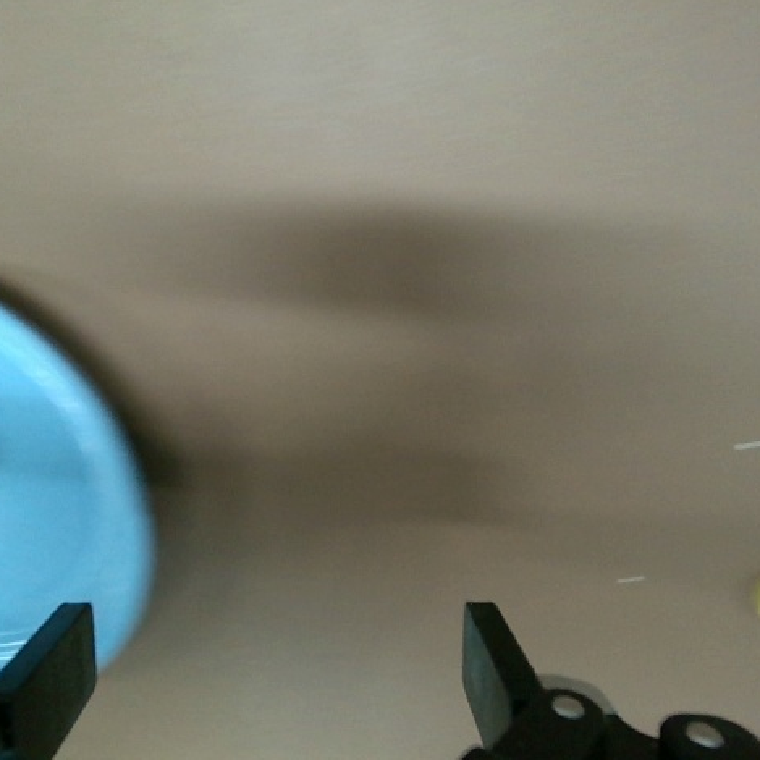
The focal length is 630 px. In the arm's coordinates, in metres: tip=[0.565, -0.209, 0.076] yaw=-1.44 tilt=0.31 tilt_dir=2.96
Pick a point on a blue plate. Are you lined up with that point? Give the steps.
Blue plate: at (107, 468)
Spot straight below the gripper: (313, 462)
Error right in the image ≈ -0.074 m
Error up in the image ≈ 0.005 m
Image right, in the arm's axes = (cos(yaw), sin(yaw)) = (cos(-1.44), sin(-1.44)) = (0.130, -0.991)
Image up, in the arm's axes = (-sin(yaw), cos(yaw)) = (0.991, 0.130)
Move = error right × image right + error up × image up = -0.074 × (0.130, -0.991) + 0.005 × (0.991, 0.130) = (-0.005, 0.074) m
New position = tip + move = (0.565, -0.209) + (-0.005, 0.074) = (0.560, -0.135) m
Length of the move = √((-0.005)² + 0.074²) = 0.074 m
Lined up (within 0.02 m)? 0.074 ≥ 0.02, so no
